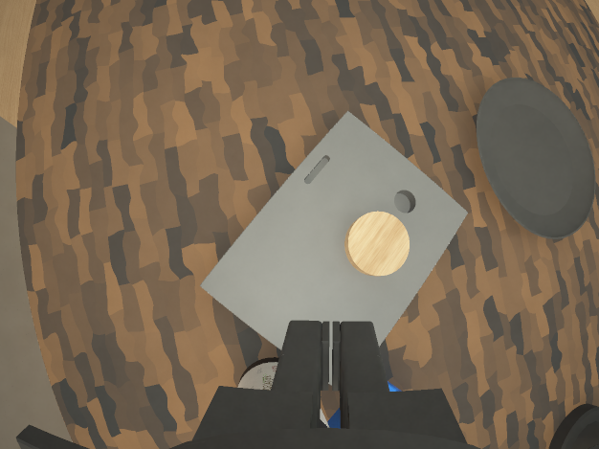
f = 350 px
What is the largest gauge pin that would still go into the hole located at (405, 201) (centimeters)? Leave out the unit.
1.7
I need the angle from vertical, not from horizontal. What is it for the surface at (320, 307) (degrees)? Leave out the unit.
90
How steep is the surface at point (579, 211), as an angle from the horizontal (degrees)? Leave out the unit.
30
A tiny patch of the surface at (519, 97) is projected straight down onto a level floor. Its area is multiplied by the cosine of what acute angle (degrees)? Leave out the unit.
24
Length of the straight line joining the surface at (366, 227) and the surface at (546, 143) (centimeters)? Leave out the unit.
22.6
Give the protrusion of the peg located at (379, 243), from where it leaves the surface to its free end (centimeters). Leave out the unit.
1.1
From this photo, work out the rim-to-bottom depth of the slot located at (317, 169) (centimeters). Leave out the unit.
0.6
